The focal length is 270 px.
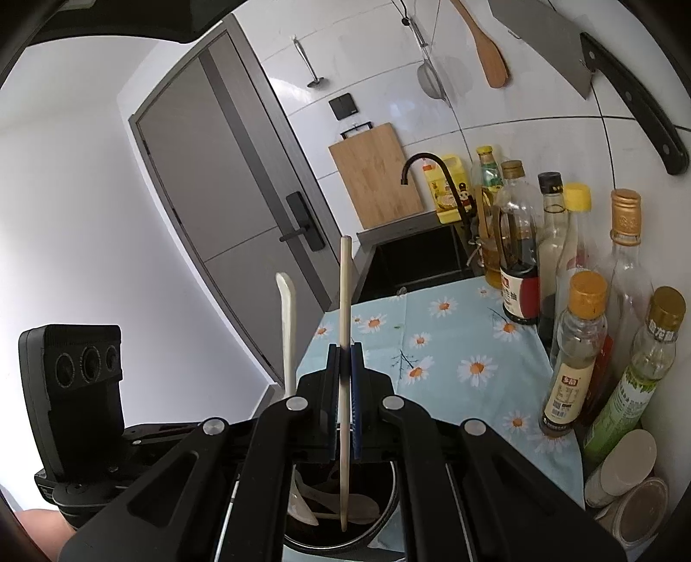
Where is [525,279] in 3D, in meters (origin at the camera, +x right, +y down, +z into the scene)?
(0.275, -0.011, 0.331)

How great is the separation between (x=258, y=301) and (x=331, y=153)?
3.010 ft

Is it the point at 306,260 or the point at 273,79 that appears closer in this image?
the point at 273,79

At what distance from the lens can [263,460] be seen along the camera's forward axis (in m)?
0.054

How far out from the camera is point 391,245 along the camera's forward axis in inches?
39.10

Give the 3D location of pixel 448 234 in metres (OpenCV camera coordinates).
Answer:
(0.392, -0.192, 0.915)

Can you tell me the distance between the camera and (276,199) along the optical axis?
44.25 inches

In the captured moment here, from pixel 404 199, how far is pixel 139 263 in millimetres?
1385

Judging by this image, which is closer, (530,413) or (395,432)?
(395,432)

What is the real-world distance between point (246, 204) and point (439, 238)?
2.900ft

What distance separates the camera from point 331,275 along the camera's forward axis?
126.3 centimetres

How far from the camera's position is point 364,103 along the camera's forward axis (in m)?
0.808

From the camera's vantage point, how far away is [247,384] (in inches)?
66.33

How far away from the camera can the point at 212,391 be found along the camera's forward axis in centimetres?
141.1

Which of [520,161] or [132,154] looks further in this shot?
[132,154]

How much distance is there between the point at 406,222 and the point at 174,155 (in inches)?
49.20

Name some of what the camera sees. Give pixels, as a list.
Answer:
- chopstick (344, 346)

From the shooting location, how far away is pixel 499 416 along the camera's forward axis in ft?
0.877
